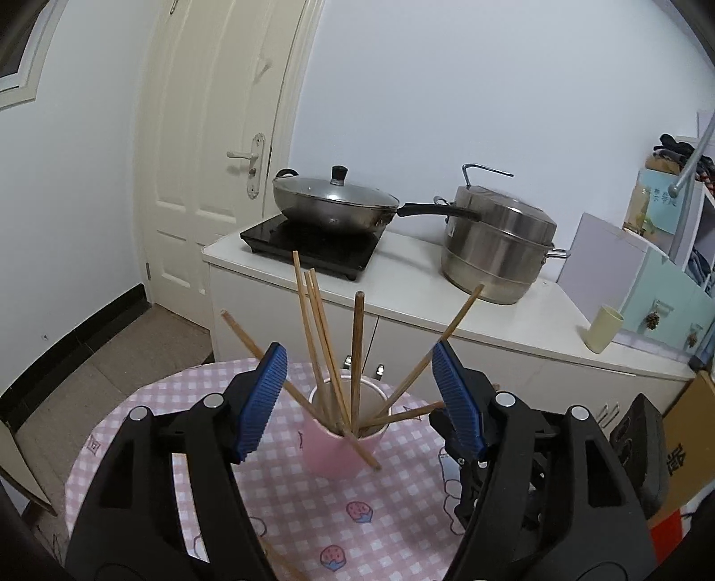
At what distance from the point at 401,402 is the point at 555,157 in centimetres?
90.4

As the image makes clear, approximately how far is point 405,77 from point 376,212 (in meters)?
0.531

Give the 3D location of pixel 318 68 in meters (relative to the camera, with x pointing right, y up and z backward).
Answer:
(-0.140, 0.707, -0.745)

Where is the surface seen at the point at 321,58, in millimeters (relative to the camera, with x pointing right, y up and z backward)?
(-128, 741, -727)

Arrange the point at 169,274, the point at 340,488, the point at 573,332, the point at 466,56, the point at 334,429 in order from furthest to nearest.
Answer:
1. the point at 169,274
2. the point at 466,56
3. the point at 573,332
4. the point at 340,488
5. the point at 334,429

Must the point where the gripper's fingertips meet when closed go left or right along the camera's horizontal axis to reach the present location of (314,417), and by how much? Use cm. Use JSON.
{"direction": "left", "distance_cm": 3.9}

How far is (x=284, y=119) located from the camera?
0.832 meters

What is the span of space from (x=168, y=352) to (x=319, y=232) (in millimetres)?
1119

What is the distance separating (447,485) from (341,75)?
1.061 m

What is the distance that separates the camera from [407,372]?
21.01 inches

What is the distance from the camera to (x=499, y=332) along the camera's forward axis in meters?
0.484

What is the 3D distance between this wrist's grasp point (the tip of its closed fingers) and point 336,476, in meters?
0.224

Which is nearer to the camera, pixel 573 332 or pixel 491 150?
pixel 573 332

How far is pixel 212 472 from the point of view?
4.5 centimetres

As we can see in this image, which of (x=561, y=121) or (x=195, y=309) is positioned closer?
(x=561, y=121)

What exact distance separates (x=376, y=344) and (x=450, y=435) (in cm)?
37.4

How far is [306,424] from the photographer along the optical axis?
241mm

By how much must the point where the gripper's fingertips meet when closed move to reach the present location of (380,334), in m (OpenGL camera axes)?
(0.039, -0.076, -0.381)

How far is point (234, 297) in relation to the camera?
55.1 cm

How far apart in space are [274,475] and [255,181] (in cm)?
95.9

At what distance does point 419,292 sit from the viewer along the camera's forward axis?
570 mm

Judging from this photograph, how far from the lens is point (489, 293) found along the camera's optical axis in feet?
1.924

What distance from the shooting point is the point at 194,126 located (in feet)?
2.956

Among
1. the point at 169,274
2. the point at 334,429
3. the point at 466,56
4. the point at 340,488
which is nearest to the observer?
the point at 334,429

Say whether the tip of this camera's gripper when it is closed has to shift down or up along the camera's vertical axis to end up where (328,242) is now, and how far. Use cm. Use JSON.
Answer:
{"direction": "up", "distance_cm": 10.9}

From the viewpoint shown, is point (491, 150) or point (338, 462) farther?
point (491, 150)

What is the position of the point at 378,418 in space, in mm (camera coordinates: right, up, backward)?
(18, -133, -233)
